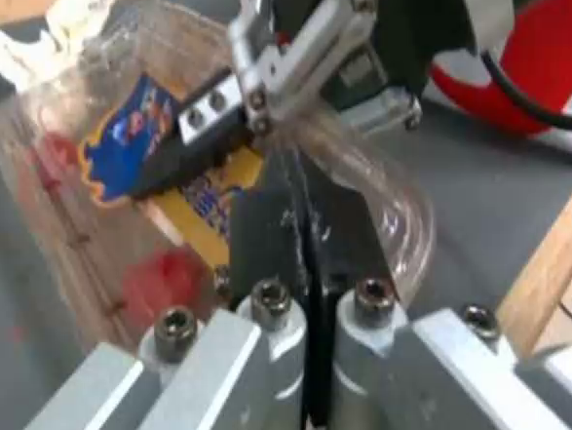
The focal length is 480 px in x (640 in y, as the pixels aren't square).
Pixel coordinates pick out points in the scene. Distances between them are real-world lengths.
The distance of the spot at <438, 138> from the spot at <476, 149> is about 24 millimeters.
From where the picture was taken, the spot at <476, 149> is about 323 millimeters away.
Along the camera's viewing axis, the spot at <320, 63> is 143 millimeters out.
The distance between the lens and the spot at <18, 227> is 216 millimeters.
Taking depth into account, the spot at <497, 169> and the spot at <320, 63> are 208 millimeters apart.
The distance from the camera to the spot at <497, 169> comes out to 310 millimeters.
